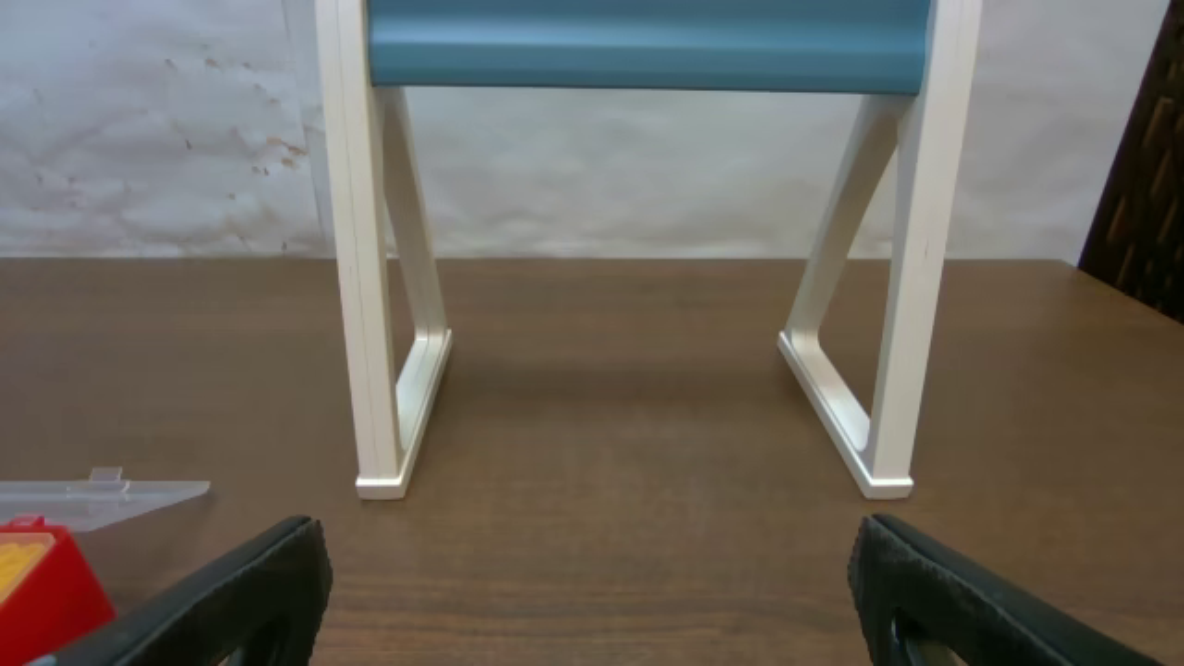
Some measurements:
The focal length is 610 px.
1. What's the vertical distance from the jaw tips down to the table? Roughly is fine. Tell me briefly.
The drop is 0.17 metres.
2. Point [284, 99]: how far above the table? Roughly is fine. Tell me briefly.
It's 0.15 metres up.
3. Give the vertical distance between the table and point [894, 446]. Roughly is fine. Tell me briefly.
Its height is 0.03 metres.
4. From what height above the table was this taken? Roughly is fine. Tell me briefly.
It's 0.25 metres up.
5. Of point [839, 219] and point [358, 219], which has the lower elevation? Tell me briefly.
It's point [839, 219].
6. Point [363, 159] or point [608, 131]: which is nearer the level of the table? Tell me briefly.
It's point [608, 131].
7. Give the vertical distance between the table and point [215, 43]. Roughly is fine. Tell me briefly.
Its height is 0.20 metres.
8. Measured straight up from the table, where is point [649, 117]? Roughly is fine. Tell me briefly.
Its height is 0.14 metres.
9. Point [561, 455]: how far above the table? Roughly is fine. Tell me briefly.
It's 0.00 metres up.
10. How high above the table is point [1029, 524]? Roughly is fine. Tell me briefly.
Its height is 0.00 metres.
